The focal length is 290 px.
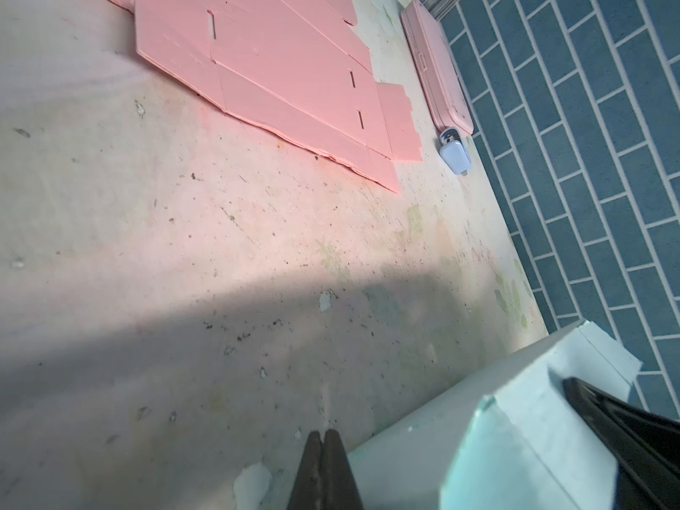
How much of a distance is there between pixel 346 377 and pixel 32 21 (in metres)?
0.219

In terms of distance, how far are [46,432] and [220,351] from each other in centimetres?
6.1

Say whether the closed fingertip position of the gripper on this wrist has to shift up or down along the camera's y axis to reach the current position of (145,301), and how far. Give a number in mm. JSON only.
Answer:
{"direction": "up", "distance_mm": 40}

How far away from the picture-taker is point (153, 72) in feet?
0.494

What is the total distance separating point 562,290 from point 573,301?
0.083 ft

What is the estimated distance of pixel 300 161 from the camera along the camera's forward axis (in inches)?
8.31

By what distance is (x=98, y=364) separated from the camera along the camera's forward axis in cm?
9.6

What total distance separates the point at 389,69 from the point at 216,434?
0.424m

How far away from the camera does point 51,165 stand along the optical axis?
10.6cm

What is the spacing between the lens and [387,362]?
211 millimetres

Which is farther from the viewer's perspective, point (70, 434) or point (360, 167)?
point (360, 167)

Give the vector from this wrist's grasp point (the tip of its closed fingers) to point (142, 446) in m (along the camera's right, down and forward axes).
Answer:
(-0.067, 0.009, 0.008)

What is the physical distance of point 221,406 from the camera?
0.120 m

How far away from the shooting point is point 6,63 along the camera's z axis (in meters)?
0.108

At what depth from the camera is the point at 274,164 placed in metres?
0.192

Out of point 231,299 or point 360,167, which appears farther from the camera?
point 360,167

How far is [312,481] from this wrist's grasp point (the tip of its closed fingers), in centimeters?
2.4

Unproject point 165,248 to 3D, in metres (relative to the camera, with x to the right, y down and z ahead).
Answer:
(-0.080, -0.002, 0.126)

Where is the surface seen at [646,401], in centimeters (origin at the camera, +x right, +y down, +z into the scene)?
(59.2, 26.6, 57.7)

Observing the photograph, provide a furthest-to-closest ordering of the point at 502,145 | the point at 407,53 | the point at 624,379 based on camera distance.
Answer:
the point at 502,145, the point at 407,53, the point at 624,379

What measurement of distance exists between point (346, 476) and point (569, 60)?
0.739 meters

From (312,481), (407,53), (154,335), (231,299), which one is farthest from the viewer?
(407,53)

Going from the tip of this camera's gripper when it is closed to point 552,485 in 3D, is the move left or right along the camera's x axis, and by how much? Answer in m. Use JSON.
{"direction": "right", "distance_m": 0.070}

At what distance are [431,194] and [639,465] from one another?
0.297 meters

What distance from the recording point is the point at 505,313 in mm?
436

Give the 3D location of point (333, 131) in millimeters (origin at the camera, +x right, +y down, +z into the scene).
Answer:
(-7, -96, 250)

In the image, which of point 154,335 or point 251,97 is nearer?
point 154,335
